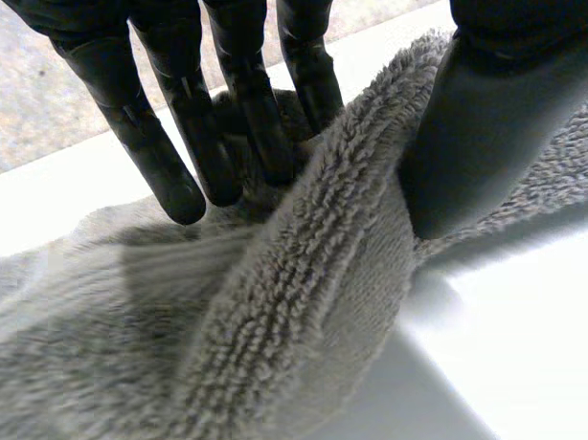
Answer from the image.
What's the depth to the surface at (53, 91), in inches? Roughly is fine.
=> Roughly 20 inches from the viewpoint.
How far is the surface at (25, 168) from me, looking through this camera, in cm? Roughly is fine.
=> Maybe 50 centimetres.
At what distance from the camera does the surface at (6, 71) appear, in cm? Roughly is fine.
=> Close to 48 centimetres.
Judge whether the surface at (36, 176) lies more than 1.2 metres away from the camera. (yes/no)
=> no
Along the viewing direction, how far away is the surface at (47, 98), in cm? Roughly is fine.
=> Its depth is about 51 centimetres.
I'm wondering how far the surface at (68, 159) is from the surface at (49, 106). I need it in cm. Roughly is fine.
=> Roughly 9 centimetres.
